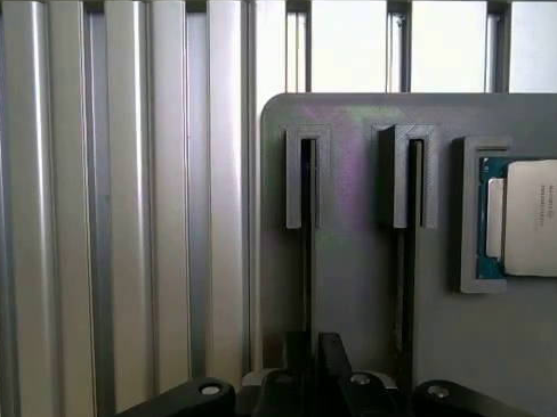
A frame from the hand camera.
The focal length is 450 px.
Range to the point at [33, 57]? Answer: The picture puts the point at [33, 57] at a depth of 179 mm.
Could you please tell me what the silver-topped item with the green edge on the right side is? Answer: It looks like a computer processor (CPU).
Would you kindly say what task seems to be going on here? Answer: The gripper seems to be lined up with a narrow slot in a gray fixture, likely to pick up or insert a thin part.
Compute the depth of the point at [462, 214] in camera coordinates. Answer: In this image, the depth of the point at [462, 214] is roughly 164 mm.
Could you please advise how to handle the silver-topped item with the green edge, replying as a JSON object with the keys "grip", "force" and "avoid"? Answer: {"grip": "hold by opposite outer edges", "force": "gentle", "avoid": "touching the underside, bending or dropping it"}
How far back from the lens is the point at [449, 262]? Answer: Along the camera's viewing axis, the point at [449, 262] is 175 mm out.
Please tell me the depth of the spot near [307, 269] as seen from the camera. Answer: The z-distance from the camera to the spot near [307, 269] is 170 mm.
